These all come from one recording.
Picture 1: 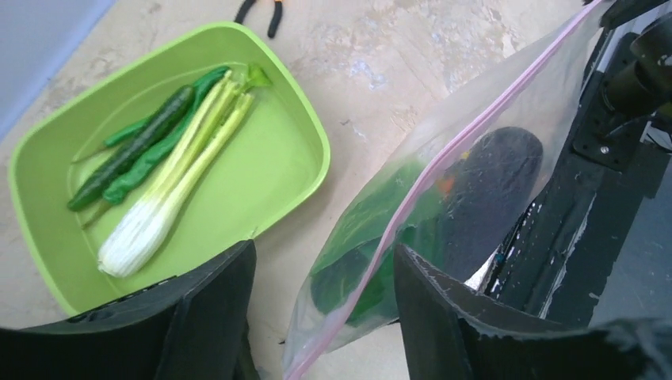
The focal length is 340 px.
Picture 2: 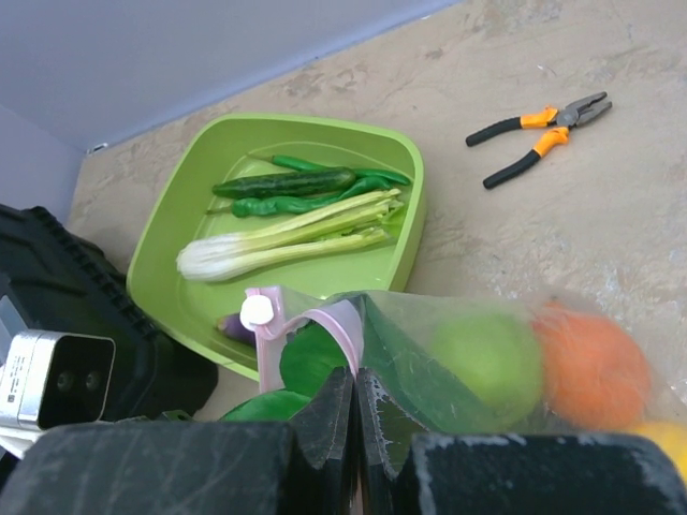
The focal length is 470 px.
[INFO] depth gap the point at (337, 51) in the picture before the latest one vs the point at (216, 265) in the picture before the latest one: 40.2 cm
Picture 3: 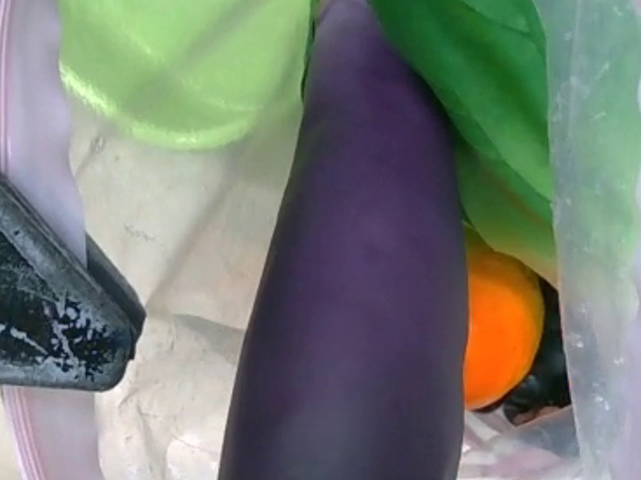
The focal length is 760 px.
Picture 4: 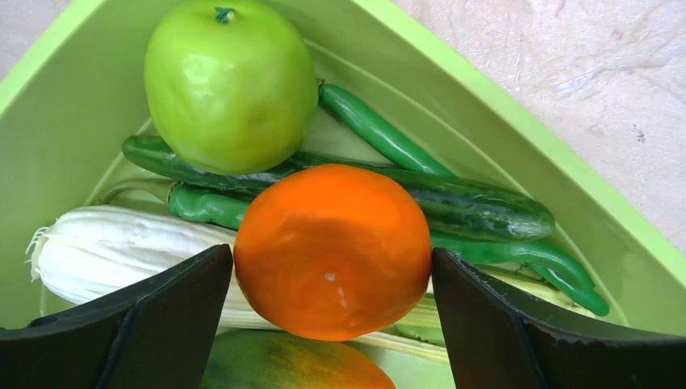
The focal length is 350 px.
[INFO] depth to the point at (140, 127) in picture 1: 48.3 cm
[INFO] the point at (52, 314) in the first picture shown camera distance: 44.9 cm
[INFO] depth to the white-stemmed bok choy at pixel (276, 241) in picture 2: 55.9 cm
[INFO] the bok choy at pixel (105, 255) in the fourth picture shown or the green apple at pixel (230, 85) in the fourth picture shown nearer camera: The green apple
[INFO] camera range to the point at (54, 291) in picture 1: 37.5 cm
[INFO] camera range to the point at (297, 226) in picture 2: 55.1 cm
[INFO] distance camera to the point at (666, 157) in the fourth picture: 21.0 cm
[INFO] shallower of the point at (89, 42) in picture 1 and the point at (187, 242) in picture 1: The point at (187, 242) in picture 1
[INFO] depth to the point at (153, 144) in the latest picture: 19.1 cm
